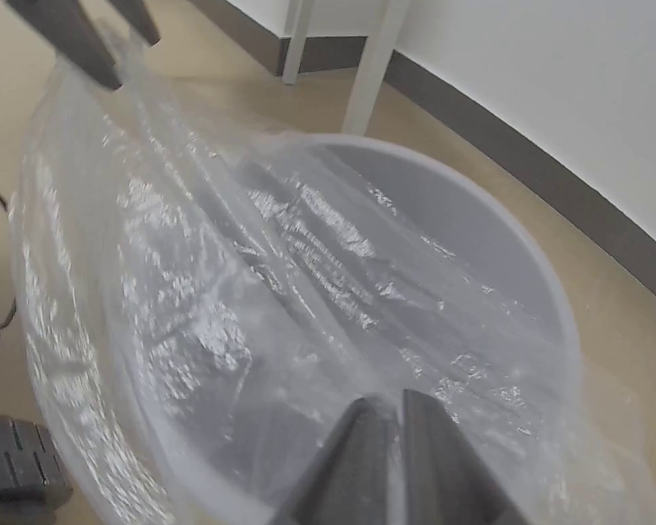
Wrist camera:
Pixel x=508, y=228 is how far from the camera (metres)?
The depth is 0.207 metres.
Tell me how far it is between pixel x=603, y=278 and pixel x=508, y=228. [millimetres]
Close to 531 millimetres.
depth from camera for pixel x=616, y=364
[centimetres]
Close to 42.8 centimetres.
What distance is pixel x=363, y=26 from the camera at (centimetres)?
Close to 77.2 centimetres.
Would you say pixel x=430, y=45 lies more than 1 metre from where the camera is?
nope
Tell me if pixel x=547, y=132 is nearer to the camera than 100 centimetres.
yep
